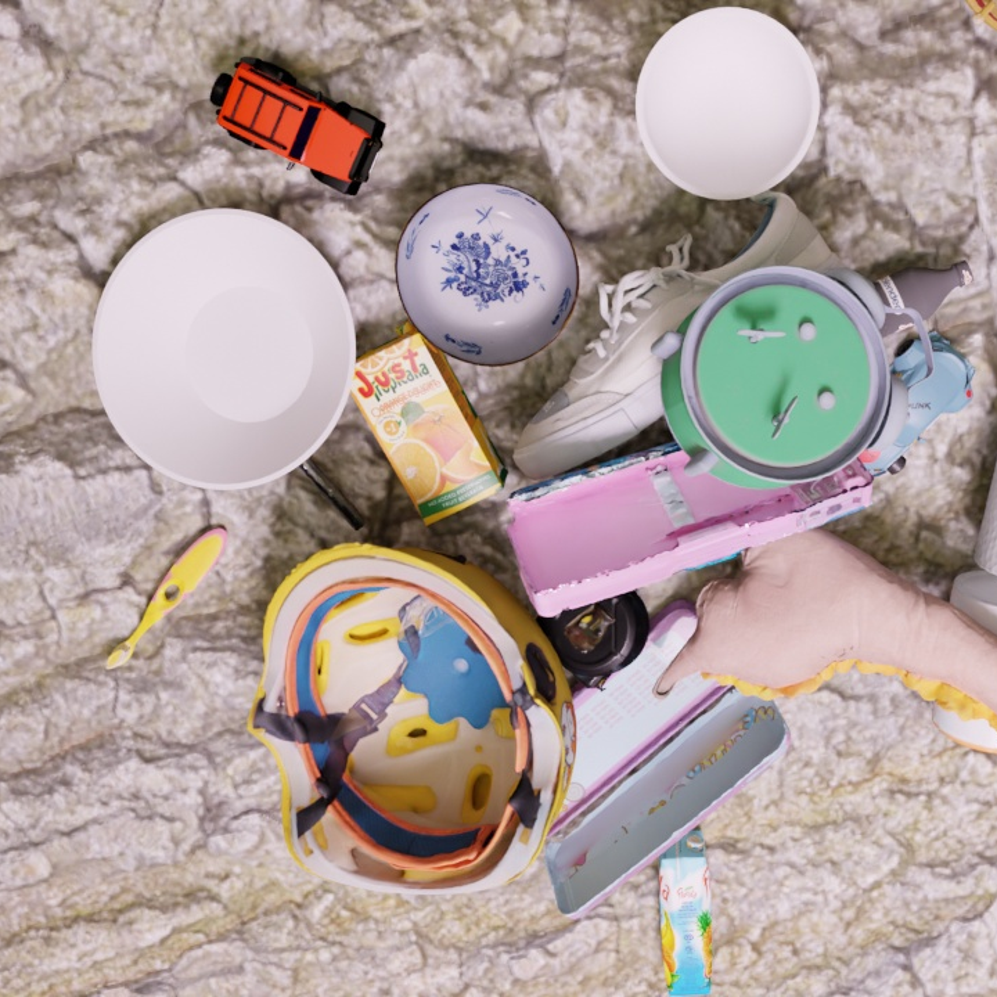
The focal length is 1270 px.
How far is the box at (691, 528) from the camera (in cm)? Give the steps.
Opposite edges: (519, 575), (864, 466)
True span ≈ 22.5 cm
Span in the image = √((864 - 519)² + (575 - 466)²) = 362 px
Distance from the camera = focal length × true span / span in the image = 1270 × 22.5 / 362 = 78.9 cm
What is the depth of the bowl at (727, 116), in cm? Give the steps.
Opposite edges: (727, 7), (727, 200)
True span ≈ 11.9 cm
Span in the image = 200 - 7 = 193 px
Distance from the camera = focal length × true span / span in the image = 1270 × 11.9 / 193 = 78.3 cm
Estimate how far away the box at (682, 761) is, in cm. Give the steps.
Opposite edges: (554, 897), (776, 704)
True span ≈ 21.0 cm
Span in the image = √((776 - 554)² + (897 - 704)²) = 294 px
Distance from the camera = focal length × true span / span in the image = 1270 × 21.0 / 294 = 90.7 cm
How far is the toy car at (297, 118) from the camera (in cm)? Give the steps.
Opposite edges: (215, 79), (373, 161)
True span ≈ 10.9 cm
Span in the image = √((373 - 215)² + (161 - 79)²) = 178 px
Distance from the camera = focal length × true span / span in the image = 1270 × 10.9 / 178 = 77.8 cm
